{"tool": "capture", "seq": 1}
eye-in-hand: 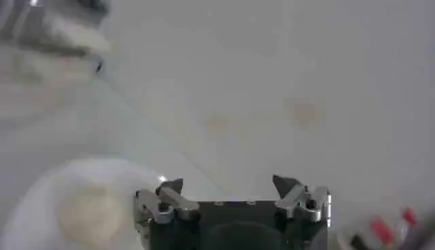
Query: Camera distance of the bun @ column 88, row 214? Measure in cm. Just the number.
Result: 31.1
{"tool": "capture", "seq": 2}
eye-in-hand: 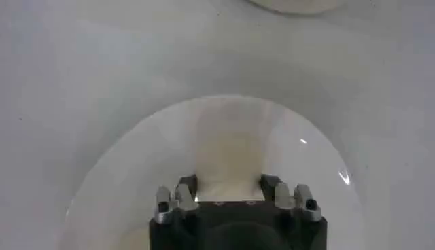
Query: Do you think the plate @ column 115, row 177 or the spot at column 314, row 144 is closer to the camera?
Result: plate @ column 115, row 177
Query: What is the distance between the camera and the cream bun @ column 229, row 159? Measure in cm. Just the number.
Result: 21.1
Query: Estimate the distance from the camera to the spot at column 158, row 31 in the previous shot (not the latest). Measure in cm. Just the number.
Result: 57.0
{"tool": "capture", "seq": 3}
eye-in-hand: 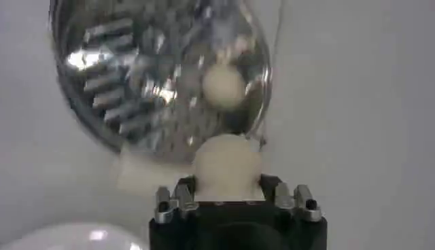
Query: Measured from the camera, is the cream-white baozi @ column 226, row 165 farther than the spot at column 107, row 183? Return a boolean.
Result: False
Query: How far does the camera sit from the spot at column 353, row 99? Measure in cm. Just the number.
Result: 42.0
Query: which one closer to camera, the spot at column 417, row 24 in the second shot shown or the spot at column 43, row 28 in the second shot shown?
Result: spot at column 43, row 28 in the second shot shown
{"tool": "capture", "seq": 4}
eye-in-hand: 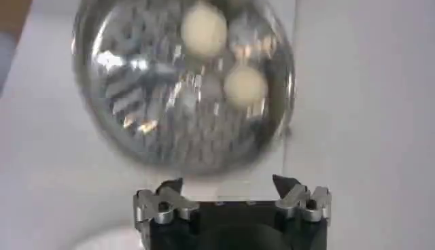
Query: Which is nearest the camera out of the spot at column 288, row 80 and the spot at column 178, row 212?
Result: spot at column 178, row 212
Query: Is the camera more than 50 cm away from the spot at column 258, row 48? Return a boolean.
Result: False
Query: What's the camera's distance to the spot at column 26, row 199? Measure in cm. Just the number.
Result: 34.5
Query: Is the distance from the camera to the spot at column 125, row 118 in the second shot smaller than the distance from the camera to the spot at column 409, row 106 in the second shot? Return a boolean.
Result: True
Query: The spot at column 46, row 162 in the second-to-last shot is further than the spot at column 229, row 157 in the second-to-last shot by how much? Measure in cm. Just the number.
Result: 16.1
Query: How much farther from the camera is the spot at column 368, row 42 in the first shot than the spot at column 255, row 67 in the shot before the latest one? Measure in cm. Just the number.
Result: 19.0
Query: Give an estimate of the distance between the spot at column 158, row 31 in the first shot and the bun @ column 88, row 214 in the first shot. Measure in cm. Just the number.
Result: 45.4
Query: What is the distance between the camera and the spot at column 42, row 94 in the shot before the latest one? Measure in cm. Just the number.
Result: 36.2
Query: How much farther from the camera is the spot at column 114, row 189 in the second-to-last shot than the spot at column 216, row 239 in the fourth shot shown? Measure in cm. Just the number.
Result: 27.4
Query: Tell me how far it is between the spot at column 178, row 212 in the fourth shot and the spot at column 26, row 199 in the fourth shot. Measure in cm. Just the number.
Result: 36.5
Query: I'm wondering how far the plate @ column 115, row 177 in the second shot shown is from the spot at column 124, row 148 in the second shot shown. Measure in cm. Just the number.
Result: 2.6
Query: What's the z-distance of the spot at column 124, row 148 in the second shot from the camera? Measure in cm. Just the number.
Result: 20.0
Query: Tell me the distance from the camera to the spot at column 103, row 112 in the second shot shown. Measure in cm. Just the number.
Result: 20.1
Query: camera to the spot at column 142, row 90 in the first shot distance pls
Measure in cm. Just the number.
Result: 61.2
